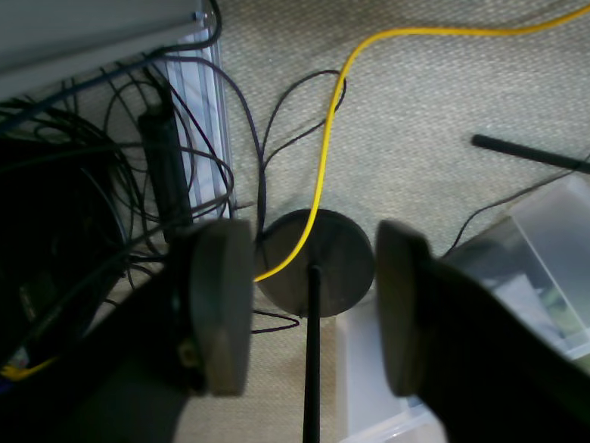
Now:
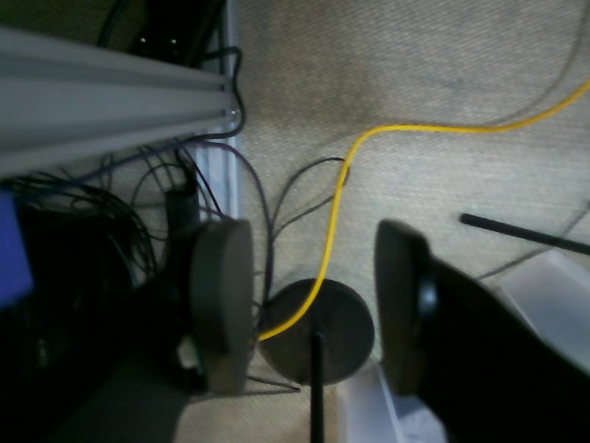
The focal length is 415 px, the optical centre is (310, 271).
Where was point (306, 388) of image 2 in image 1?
[304, 320]
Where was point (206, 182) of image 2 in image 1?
[183, 103]
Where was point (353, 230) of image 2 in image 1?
[352, 155]
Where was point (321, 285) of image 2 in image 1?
[318, 217]
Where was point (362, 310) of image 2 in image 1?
[361, 242]
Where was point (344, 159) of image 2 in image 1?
[340, 71]
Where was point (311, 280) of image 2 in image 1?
[306, 210]
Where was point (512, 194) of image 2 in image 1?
[534, 110]
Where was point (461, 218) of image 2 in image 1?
[472, 140]
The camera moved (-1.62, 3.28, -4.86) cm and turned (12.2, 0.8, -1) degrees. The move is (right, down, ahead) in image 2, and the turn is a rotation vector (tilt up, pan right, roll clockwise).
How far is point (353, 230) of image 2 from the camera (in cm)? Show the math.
Same point in image 1: (352, 155)
Lens distortion: small
Corrected for the turn = (352, 155) rotated by (-12.2, -0.8, 1) degrees = (346, 247)
Shift in y = 247 - 230 = 17 px
Pixels from centre = 247 - 271 = -24 px
Depth = (focal length * move down - pixels from centre * move ahead) / shift = (415 * 3.28 - (-24) * (-4.86)) / 17 = (1361.2 - 116.64) / 17 = 1244.56 / 17 = 73.2 cm
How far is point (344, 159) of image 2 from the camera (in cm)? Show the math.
Same point in image 1: (340, 71)
Lens distortion: small
Corrected for the turn = (340, 71) rotated by (-12.2, -0.8, 1) degrees = (335, 172)
Shift in y = 172 - 159 = 13 px
Pixels from centre = 172 - 271 = -99 px
Depth = (focal length * move down - pixels from centre * move ahead) / shift = (415 * 3.28 - (-99) * (-4.86)) / 13 = (1361.2 - 481.14) / 13 = 880.06 / 13 = 67.7 cm
